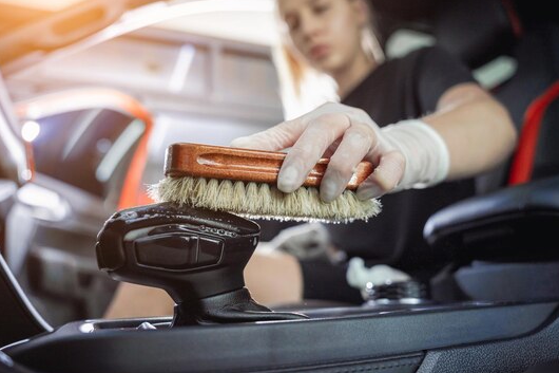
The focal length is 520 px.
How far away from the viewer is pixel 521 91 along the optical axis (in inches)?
48.4

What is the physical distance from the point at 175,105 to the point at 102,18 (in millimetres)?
1072

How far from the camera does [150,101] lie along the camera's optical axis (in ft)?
8.36

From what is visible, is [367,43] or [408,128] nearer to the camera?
[408,128]

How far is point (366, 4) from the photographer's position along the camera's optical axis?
1682mm

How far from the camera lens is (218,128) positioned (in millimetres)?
2165

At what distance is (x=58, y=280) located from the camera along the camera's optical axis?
56.7 inches

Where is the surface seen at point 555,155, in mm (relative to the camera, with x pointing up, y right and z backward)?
(65, 586, -1111)

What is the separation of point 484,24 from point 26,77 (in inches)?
54.5

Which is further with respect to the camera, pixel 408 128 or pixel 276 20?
pixel 276 20

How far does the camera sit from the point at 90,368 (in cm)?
36

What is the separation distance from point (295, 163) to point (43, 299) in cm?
113

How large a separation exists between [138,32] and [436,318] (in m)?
2.18

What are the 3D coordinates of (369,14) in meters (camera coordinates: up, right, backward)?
(0.57, 0.30, -1.73)

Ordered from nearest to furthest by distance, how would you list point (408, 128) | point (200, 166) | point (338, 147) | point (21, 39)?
point (200, 166) → point (338, 147) → point (408, 128) → point (21, 39)

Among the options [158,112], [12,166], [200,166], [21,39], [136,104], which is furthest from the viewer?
[158,112]

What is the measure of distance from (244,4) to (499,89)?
952 mm

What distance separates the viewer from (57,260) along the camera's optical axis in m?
1.48

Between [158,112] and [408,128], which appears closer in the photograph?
[408,128]

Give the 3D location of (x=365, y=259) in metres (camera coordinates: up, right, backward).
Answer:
(-0.16, 0.19, -1.18)

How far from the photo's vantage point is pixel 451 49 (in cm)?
144

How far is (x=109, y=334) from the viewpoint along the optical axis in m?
0.37

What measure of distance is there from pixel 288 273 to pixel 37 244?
2.42 feet
